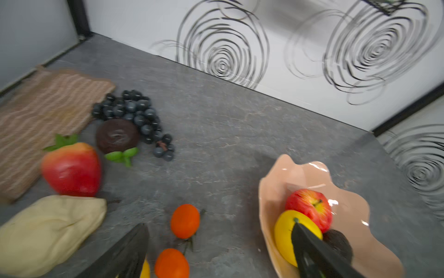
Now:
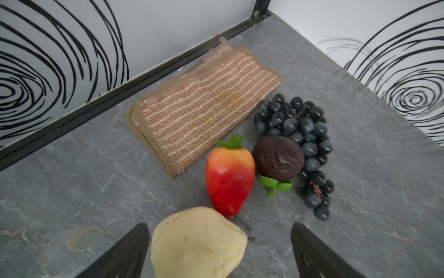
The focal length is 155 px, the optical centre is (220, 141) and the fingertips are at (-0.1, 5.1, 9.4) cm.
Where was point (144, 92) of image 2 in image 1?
out of view
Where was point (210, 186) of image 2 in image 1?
[52, 183]
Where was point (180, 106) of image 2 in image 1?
out of view
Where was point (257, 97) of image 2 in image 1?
[93, 103]
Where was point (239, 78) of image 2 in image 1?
[69, 95]
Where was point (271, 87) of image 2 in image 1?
[105, 92]
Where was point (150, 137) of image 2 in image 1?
out of view
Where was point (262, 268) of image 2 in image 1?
[137, 215]
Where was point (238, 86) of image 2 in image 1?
[70, 101]
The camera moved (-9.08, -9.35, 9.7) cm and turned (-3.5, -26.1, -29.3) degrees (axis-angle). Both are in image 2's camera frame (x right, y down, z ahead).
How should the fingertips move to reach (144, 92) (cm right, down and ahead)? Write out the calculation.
Same point in image 1: out of view, so can't triangulate
Depth: about 23.2 cm
Right of the camera: about -11.5 cm
Down from the camera: about -6.9 cm
Offset = (right, down, depth) - fingertips = (-11.5, -6.9, 23.2) - (-0.1, 5.1, 9.4) = (-11.4, -12.0, 13.8) cm
If I closed now, would that point be between the fingertips? no
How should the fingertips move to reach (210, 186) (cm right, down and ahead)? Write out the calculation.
Same point in image 1: (52, 183)
Lens distortion: small
Without the rotation = (52, 183) rotated by (3.5, 26.1, 29.3) degrees = (161, 115)
Parallax in y = 115 - 186 = -71 px
Pixels from centre = 115 - 141 = -26 px
Depth = (focal length * move down - pixels from centre * move ahead) / parallax = (155 * (-9.35) - (-26) * 9.7) / (-71) = (-1449.25 - (-252.2)) / (-71) = -1197.05 / (-71) = 16.9 cm
Right of the camera: about -1.1 cm
Down from the camera: about 4.6 cm
Offset = (right, down, depth) - fingertips = (-1.1, 4.6, 16.9) - (-0.1, 5.1, 9.4) = (-1.0, -0.5, 7.5) cm
If I closed now, would that point be between the fingertips? no
